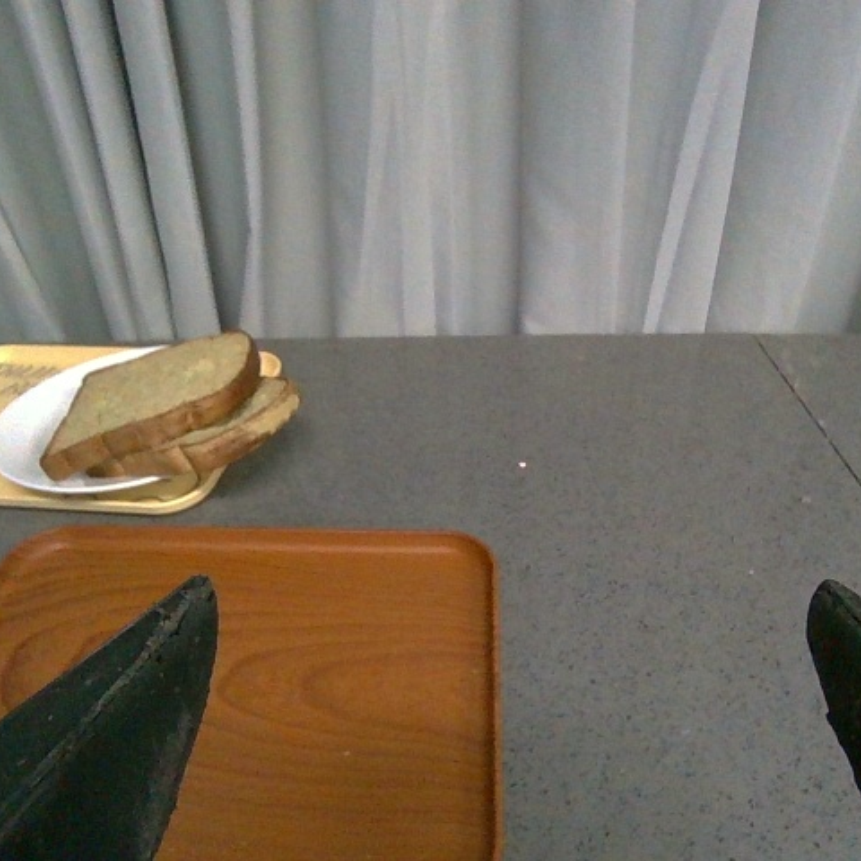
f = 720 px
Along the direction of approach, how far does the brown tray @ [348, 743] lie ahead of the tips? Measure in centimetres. 15 cm.
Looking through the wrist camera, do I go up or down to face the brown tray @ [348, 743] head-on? Down.
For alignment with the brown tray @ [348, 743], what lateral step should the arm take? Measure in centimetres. 6 cm to the left.
